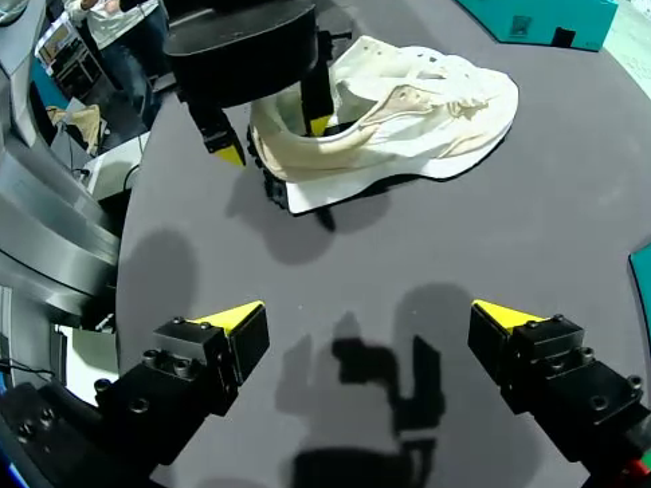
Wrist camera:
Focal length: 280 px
Between the surface at (196, 290) and the surface at (424, 109), how far is it?
A. 6 inches B. 31 inches C. 18 inches D. 11 inches
D. 11 inches
Is the separation between the surface at (431, 27) and the camera under 30 inches?
A. Yes B. No
A. Yes
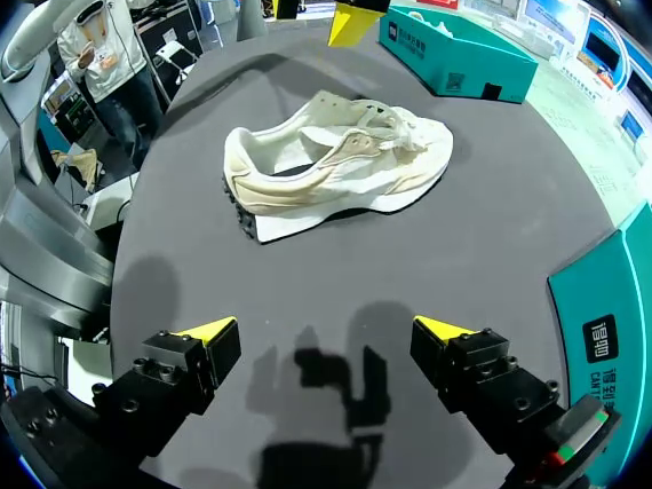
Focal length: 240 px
Between the surface at (157, 263) and the surface at (432, 97), how far is it?
A. 11 inches B. 22 inches C. 6 inches
B. 22 inches
Is the separation between the surface at (157, 263) and the camera under 7.3 inches?
A. Yes B. No
B. No
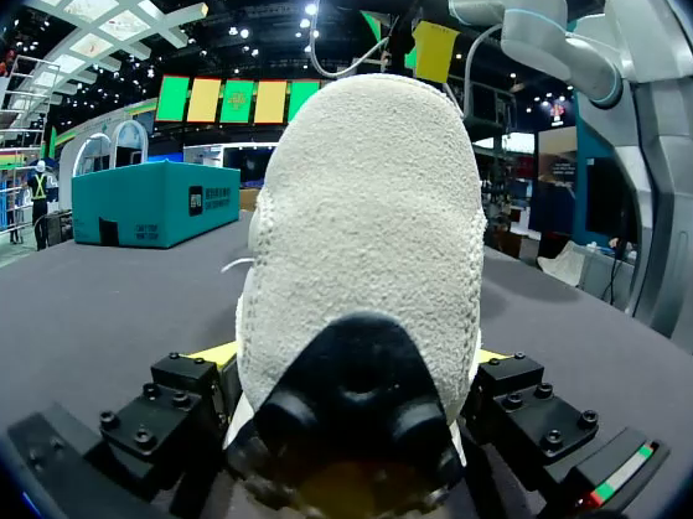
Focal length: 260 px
Between the surface at (225, 124) and the surface at (351, 92), how far is it?
A. 457 inches B. 226 inches
B. 226 inches
Is the separation between the surface at (487, 157) and the camera under 150 inches?
A. No B. Yes
B. Yes
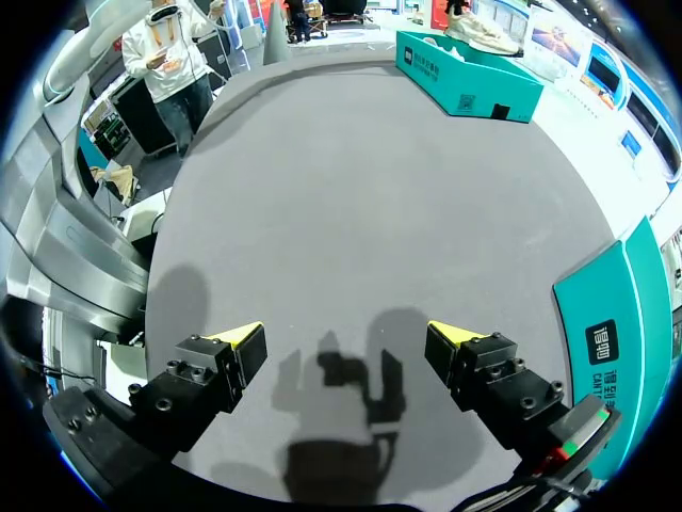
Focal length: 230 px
Between the surface at (222, 289) and the surface at (444, 309), how far is it?
A. 11 inches B. 23 inches C. 51 inches
A. 11 inches
Is the separation between the surface at (444, 309) and the camera under 4 inches?
A. No B. Yes
A. No
